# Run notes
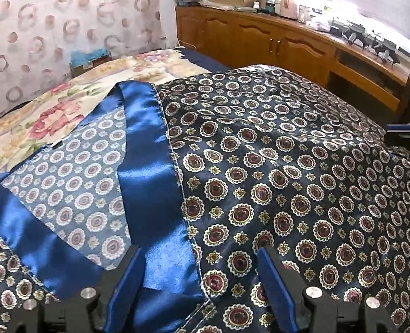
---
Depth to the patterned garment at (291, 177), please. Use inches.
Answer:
5.9 inches
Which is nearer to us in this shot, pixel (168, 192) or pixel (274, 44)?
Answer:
pixel (168, 192)
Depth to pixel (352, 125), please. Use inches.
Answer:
8.1 inches
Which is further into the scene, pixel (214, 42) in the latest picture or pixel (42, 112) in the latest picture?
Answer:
pixel (214, 42) in the latest picture
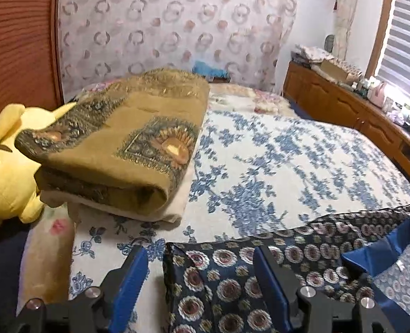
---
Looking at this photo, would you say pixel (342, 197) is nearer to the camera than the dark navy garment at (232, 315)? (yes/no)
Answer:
no
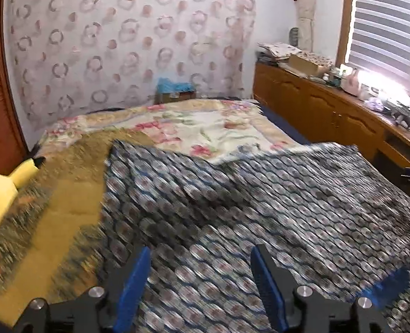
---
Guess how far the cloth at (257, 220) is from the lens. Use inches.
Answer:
9.9 inches
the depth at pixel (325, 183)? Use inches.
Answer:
12.7 inches
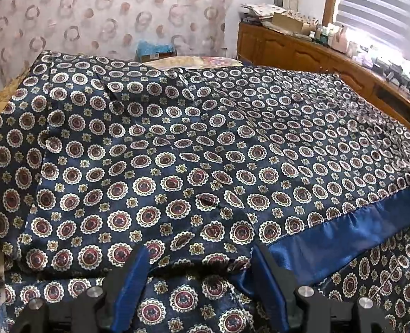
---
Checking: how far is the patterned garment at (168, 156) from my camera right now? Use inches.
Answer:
7.1 inches
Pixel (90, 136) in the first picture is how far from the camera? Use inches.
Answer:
7.7 inches
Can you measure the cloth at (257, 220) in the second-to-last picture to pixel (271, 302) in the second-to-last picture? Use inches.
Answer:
7.2 inches
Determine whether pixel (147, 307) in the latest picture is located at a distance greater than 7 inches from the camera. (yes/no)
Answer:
no
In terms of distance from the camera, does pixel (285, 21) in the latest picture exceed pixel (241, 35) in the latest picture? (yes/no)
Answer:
no
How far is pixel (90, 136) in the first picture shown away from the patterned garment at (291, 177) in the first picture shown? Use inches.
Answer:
7.4 inches
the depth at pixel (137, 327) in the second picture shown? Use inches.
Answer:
4.4 inches
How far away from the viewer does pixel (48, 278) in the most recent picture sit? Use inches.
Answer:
3.9 inches
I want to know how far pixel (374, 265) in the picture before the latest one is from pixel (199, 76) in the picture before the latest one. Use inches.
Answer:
79.9 inches
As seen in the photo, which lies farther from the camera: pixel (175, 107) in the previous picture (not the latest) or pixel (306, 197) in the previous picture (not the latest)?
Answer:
pixel (175, 107) in the previous picture (not the latest)
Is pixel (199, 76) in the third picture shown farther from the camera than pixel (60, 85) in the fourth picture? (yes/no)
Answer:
yes
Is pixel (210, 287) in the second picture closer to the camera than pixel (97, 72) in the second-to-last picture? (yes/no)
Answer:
yes
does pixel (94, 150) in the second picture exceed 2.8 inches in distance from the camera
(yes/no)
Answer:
yes
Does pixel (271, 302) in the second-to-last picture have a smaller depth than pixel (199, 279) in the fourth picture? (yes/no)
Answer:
yes
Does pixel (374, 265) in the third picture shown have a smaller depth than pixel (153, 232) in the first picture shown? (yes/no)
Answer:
no
